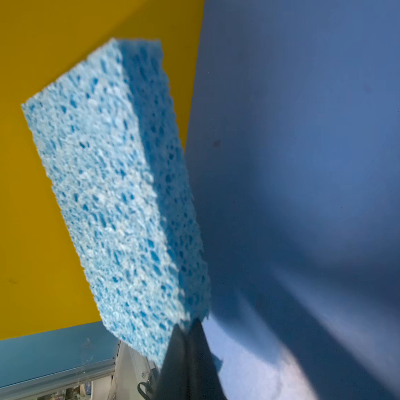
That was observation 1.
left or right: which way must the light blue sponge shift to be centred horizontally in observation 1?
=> right
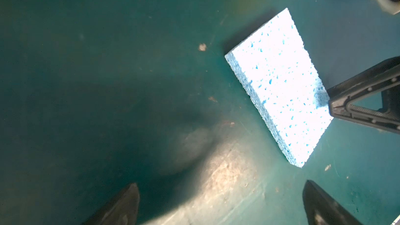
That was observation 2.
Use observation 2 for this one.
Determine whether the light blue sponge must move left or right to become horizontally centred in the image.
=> left
